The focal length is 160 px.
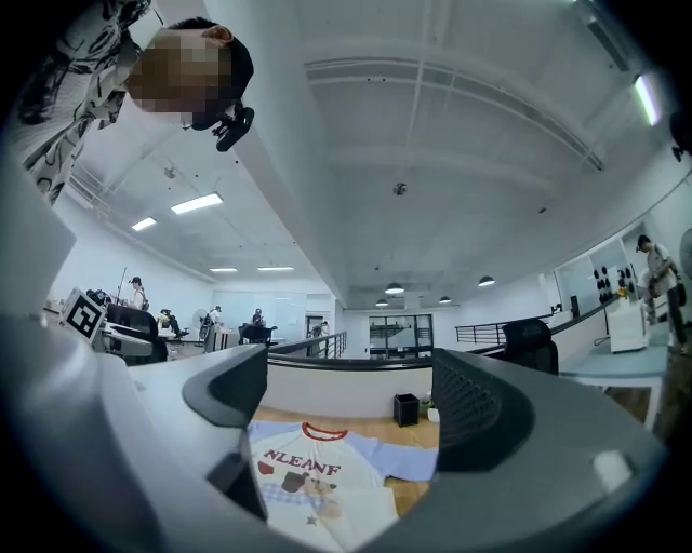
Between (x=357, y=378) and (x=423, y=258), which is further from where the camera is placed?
(x=423, y=258)

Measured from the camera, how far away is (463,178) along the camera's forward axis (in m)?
2.345

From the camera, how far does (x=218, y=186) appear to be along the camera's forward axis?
102.03 inches

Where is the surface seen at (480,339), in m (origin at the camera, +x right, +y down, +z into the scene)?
(5.134, 2.688, 4.940)

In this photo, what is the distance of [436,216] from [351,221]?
1923mm

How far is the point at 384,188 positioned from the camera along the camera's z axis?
9.017 ft

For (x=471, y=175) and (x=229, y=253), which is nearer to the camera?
(x=471, y=175)

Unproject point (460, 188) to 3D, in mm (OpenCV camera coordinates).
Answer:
(2160, -1544, 2556)

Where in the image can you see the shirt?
[319,475]

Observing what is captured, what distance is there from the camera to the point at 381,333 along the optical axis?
268.66 inches

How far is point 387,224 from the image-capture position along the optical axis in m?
3.662

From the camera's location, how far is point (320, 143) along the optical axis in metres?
1.862

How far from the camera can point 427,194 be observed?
280.1 cm

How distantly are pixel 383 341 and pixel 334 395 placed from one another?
22.256 ft

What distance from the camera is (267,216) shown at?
11.937 feet

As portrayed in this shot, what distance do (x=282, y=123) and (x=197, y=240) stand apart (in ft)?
18.110

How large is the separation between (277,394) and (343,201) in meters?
3.111
